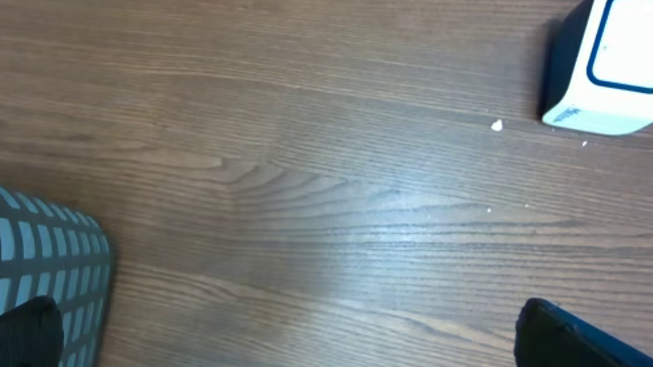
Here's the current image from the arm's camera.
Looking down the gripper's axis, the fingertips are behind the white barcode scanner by 12.6 inches.
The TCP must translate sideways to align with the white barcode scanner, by 11.8 inches right.
